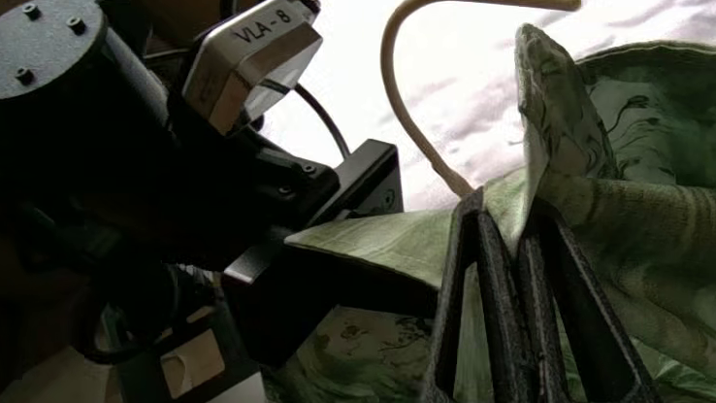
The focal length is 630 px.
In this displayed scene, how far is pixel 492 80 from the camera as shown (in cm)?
63.9

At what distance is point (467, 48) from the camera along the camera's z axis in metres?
0.671

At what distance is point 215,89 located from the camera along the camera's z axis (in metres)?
0.242

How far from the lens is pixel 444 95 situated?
2.178 ft

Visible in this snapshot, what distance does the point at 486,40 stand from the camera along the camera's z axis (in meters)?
0.661

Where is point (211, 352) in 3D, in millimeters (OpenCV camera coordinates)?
(-147, 155, 677)

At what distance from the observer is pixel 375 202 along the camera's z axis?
0.309 meters

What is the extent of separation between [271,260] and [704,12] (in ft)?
1.609

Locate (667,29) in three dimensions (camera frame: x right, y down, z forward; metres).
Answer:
(0.287, -0.160, 0.556)

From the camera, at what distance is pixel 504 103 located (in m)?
0.620

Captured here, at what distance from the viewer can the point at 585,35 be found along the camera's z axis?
0.599m

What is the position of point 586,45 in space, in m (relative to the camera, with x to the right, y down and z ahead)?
(0.222, -0.152, 0.595)

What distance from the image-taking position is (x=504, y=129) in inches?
24.04
